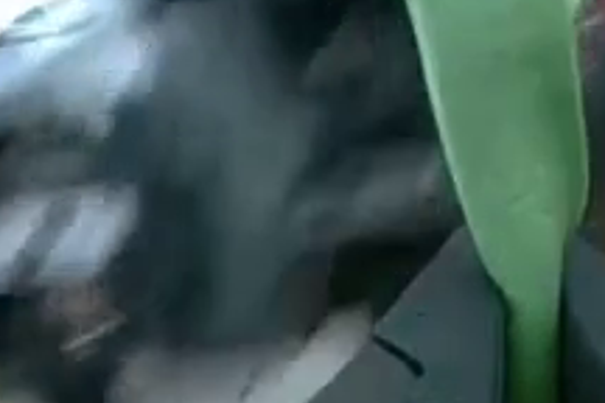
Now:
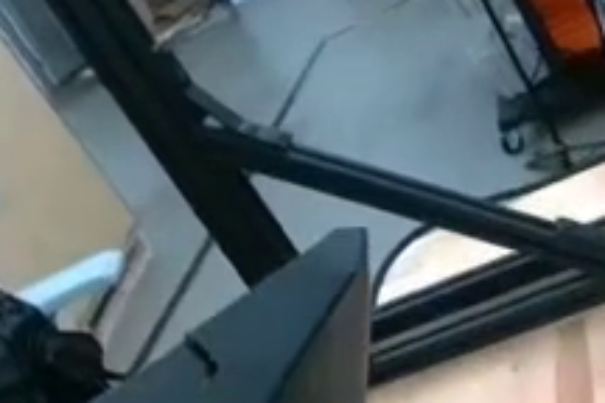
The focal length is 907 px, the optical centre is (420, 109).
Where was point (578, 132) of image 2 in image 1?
out of view
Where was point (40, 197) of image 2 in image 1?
out of view
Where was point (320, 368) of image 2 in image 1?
on the gripper
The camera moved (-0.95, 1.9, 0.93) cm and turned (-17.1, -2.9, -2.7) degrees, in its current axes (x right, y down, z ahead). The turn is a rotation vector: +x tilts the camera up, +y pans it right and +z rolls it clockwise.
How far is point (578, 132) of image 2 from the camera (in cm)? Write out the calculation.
Match in image 1: out of view, so can't triangulate
Depth ≈ 259.4 cm
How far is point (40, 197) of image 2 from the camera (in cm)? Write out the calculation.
Match in image 1: out of view, so can't triangulate
Depth ≈ 317.6 cm
